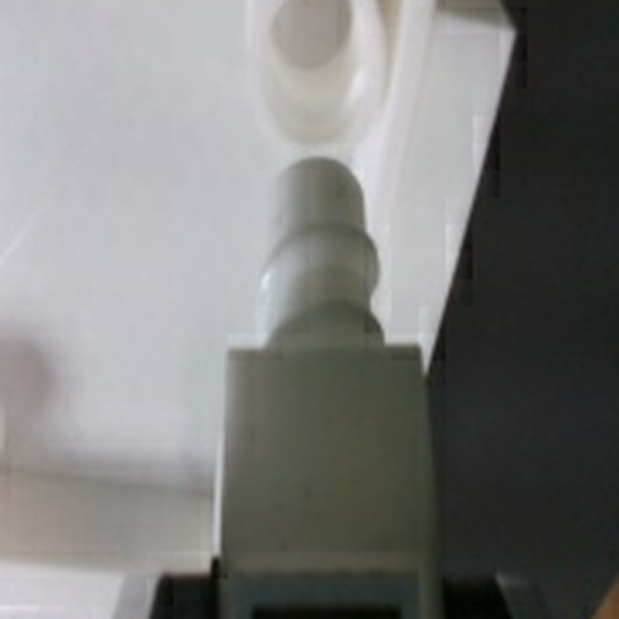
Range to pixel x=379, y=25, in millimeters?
138 mm, roughly.
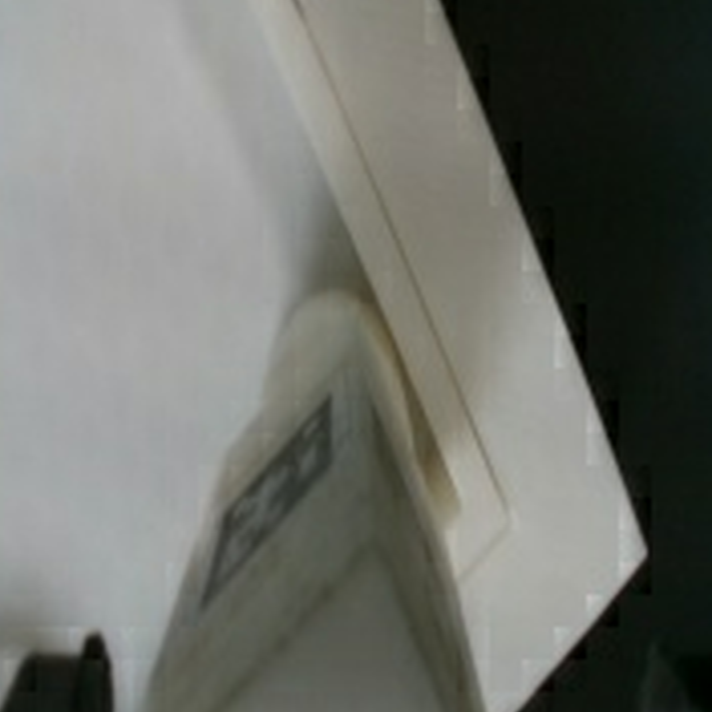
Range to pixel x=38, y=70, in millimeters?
138 mm, roughly.
